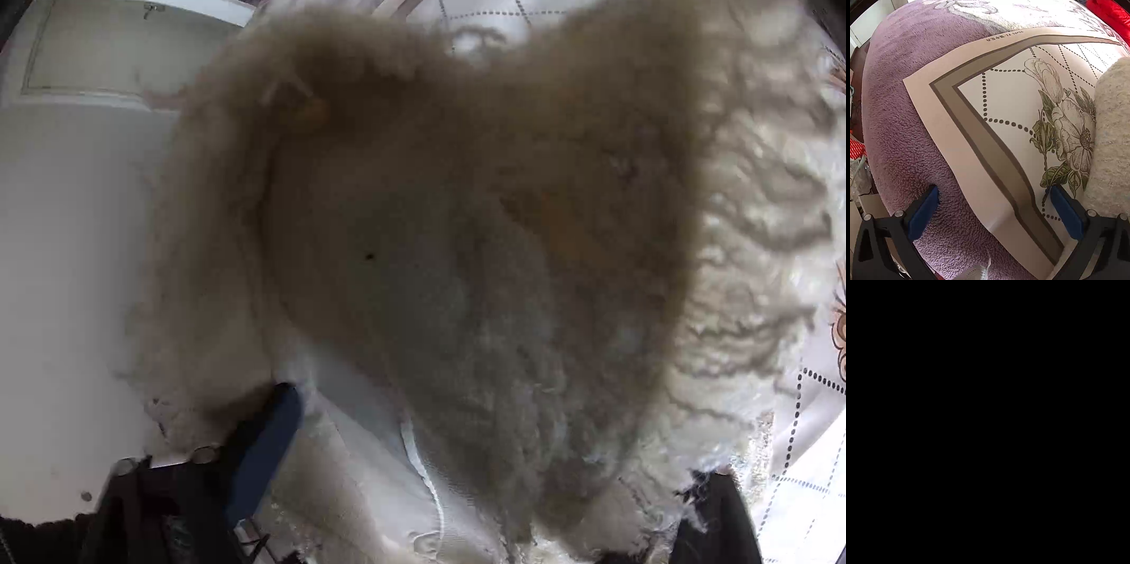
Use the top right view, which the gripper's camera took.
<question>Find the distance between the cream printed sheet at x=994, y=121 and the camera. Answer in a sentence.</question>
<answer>I'd estimate 11.6 centimetres.</answer>
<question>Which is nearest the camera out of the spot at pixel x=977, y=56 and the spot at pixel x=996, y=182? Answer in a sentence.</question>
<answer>The spot at pixel x=996, y=182 is closer.</answer>
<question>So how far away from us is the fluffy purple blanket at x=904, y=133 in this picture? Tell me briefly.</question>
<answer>11.1 centimetres.</answer>
